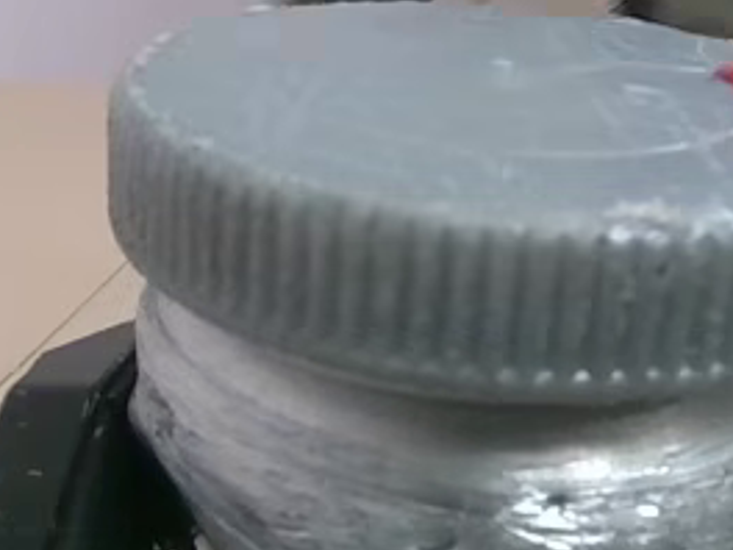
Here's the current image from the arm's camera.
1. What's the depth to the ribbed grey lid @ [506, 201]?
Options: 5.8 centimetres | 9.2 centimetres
5.8 centimetres
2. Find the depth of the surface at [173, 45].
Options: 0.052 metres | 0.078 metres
0.078 metres
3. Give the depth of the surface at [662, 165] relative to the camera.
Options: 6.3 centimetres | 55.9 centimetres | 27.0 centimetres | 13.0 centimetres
6.3 centimetres
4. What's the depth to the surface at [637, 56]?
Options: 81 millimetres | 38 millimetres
81 millimetres
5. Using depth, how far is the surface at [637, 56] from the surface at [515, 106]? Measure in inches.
0.6 inches
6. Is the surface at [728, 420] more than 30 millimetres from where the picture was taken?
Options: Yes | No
Yes
